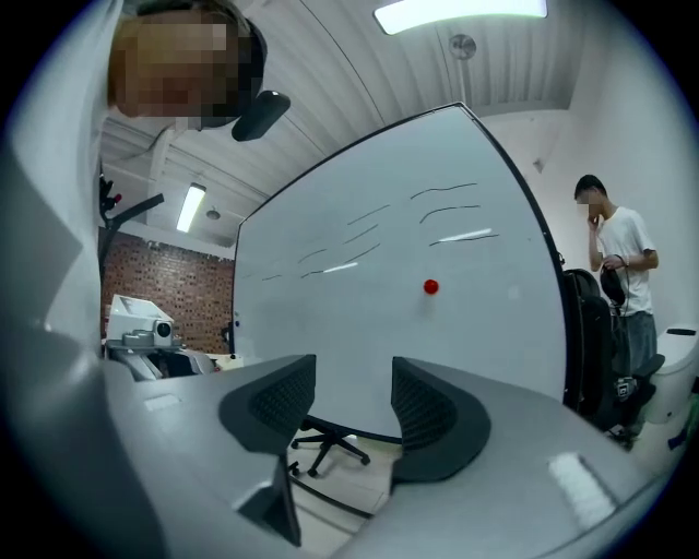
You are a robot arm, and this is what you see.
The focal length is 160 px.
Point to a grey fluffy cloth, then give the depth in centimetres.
The camera can't see the grey fluffy cloth from here.
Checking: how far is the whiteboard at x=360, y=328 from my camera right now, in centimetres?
Approximately 37 centimetres.
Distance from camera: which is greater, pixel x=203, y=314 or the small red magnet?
Pixel x=203, y=314.
